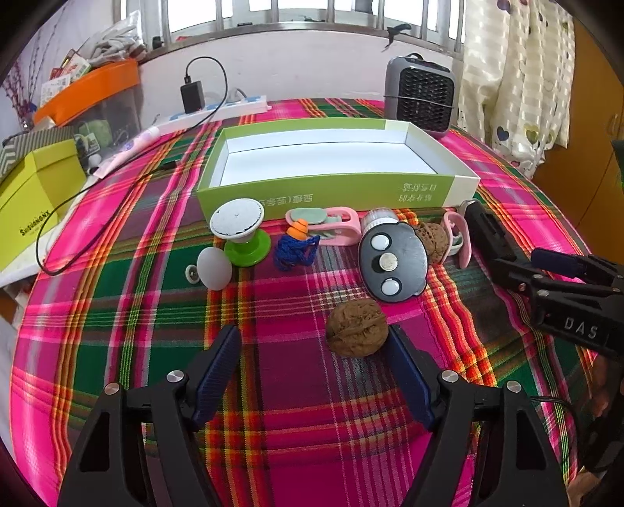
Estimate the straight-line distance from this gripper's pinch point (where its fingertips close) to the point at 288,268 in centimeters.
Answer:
3.9

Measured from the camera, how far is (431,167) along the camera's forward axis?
0.24 meters

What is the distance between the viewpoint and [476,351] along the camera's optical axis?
4.29 inches

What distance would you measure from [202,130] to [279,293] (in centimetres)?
37.2

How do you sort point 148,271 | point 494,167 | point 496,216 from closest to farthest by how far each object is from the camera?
point 148,271, point 496,216, point 494,167

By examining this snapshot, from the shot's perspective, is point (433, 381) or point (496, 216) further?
point (496, 216)

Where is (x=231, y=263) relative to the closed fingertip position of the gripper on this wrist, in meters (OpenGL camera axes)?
(-0.052, 0.036, -0.019)

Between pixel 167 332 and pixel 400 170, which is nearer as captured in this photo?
pixel 167 332

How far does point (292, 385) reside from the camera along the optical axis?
10.4 centimetres

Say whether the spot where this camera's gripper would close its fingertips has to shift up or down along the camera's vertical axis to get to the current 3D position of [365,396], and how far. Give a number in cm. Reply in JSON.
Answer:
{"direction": "down", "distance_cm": 2.8}

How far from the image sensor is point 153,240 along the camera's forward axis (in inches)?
6.57

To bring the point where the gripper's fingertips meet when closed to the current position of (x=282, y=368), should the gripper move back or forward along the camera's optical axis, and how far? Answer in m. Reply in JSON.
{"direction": "back", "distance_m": 0.021}

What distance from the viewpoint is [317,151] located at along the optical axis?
0.830 ft

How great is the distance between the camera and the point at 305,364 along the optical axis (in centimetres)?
11.1

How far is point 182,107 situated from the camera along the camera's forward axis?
1.509 feet

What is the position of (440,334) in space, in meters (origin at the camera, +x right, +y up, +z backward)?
(0.073, -0.039, -0.118)

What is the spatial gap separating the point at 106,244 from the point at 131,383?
14.5 centimetres

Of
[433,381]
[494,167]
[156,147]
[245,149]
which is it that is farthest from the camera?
[156,147]

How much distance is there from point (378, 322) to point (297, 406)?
54mm

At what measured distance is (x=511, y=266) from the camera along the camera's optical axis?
0.12 meters

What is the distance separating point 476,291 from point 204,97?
67.4 centimetres

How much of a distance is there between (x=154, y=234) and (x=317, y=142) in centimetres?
20.9

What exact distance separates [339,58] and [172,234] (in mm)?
600

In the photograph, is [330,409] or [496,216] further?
[496,216]

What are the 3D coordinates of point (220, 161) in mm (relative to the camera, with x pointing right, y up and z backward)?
(-92, 105, -215)

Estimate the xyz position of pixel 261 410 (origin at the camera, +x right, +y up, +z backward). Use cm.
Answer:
(-2.3, -6.8, -9.5)

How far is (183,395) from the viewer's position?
0.06 m
